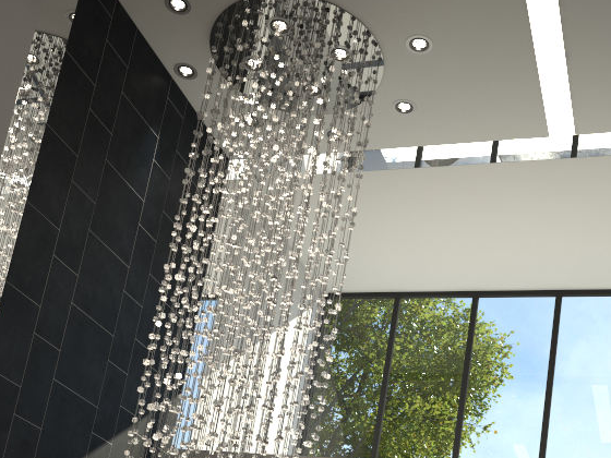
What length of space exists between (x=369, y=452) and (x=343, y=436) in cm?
36

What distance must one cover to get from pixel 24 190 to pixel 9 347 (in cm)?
99

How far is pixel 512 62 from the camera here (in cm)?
723

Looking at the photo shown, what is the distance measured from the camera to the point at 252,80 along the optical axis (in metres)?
7.86

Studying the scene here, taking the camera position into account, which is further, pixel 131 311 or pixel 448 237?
pixel 448 237

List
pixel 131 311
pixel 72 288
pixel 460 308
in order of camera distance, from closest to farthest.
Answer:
pixel 72 288, pixel 131 311, pixel 460 308

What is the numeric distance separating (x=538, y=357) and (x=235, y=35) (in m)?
4.53

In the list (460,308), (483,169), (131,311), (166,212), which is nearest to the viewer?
(131,311)

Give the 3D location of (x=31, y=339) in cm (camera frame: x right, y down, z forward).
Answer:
(-176, 69, 606)

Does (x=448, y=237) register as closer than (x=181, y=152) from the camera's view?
No

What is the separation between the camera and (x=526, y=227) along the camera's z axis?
906cm

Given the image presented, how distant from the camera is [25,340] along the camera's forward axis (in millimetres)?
6007

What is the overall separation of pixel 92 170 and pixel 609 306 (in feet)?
18.1

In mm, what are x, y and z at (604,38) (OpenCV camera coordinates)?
(2003, -1217, 6882)

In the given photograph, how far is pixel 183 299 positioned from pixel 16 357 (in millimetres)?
1130

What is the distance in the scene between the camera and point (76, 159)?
22.0ft

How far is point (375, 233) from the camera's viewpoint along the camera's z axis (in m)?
9.62

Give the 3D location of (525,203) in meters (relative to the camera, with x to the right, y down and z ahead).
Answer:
(1.95, -0.20, 8.72)

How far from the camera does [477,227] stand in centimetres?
919

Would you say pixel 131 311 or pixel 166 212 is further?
pixel 166 212

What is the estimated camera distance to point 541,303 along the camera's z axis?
1001cm

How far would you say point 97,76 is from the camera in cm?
702

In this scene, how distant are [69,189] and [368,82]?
2453 millimetres
